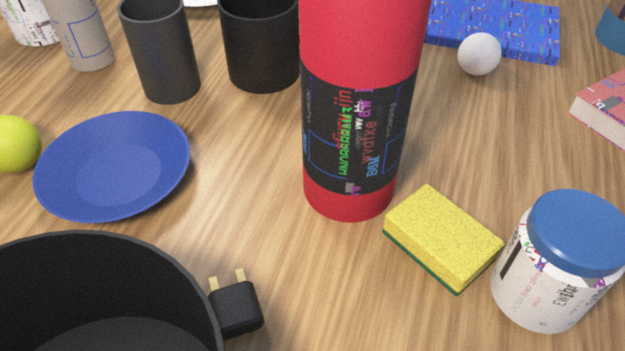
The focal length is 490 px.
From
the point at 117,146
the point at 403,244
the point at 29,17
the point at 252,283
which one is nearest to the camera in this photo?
the point at 252,283

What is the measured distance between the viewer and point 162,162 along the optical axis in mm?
488

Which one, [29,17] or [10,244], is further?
[29,17]

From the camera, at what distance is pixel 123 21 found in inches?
18.99

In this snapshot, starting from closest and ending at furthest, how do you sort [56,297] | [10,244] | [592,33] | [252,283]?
[10,244] < [56,297] < [252,283] < [592,33]

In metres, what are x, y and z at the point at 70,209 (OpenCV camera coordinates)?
(-0.216, 0.031, 0.437)

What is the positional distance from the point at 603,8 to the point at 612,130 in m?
0.279

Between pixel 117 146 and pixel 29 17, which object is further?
pixel 29 17

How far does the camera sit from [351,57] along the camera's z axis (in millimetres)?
311

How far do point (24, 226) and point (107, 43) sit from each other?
0.248 m

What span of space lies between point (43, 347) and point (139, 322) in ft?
0.229

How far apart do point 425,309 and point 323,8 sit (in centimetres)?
24.4

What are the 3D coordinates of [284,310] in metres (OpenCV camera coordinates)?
(-0.023, 0.108, 0.390)

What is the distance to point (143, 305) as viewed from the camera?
0.366 metres

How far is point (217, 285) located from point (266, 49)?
0.259 metres

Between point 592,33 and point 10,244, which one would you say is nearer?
point 10,244

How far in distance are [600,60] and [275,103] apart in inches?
16.11

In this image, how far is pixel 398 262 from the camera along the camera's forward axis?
0.419m

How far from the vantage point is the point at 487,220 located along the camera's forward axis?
448 millimetres

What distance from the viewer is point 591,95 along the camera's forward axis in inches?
20.59

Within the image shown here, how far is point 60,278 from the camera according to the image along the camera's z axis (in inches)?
13.02

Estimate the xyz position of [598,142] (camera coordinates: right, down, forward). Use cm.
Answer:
(30.1, -3.5, 51.4)

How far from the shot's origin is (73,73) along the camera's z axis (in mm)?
591
